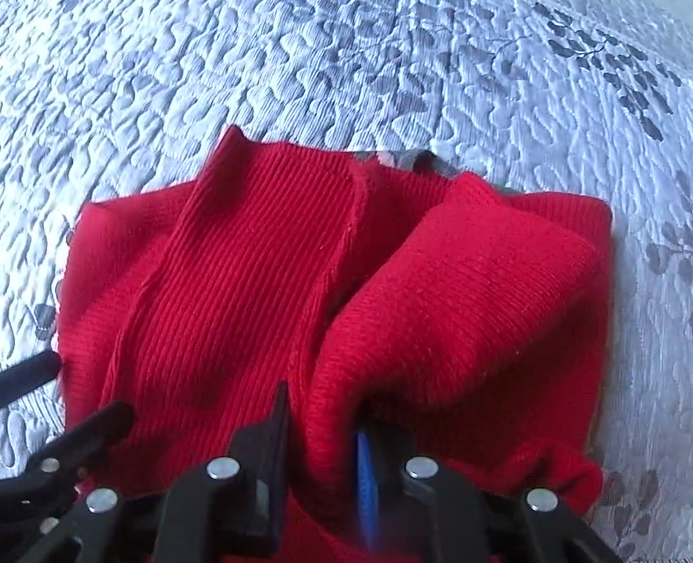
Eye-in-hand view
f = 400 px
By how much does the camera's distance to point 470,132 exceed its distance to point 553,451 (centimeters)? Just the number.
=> 10.1
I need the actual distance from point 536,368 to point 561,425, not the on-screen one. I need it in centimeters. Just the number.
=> 3.2
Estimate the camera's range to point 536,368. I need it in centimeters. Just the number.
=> 15.8
